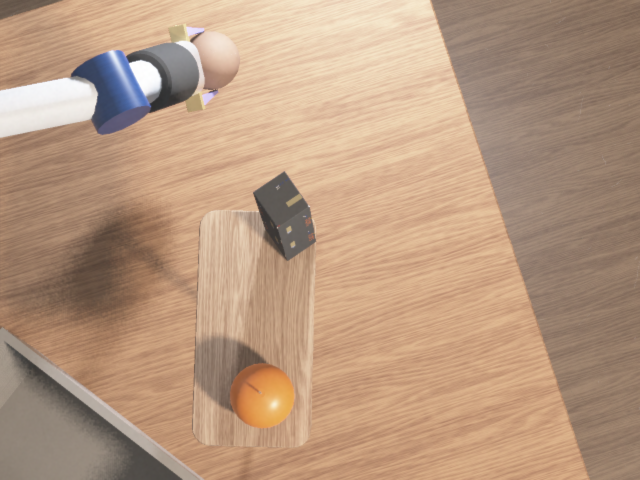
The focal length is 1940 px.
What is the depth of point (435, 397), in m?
2.325
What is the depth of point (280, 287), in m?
2.085
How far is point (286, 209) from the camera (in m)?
1.890
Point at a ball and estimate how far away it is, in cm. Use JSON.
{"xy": [217, 58], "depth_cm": 218.4}
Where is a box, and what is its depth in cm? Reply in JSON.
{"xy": [285, 215], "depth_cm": 188.9}
